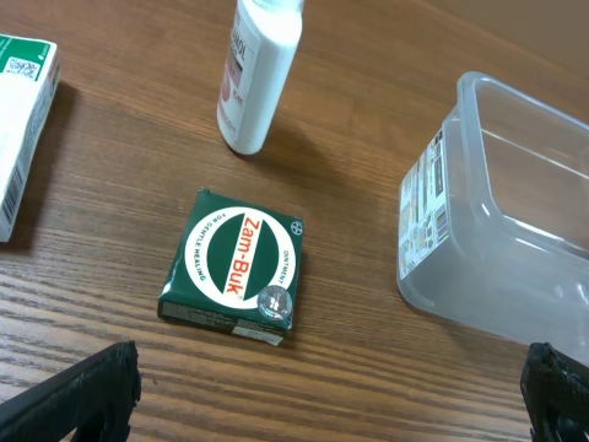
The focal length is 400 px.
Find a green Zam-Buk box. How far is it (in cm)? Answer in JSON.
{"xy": [230, 289], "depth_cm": 18.8}
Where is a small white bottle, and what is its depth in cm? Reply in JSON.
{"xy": [254, 63], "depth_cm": 21.1}
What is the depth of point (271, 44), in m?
0.20
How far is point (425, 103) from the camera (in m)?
0.40
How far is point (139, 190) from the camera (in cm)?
22.6
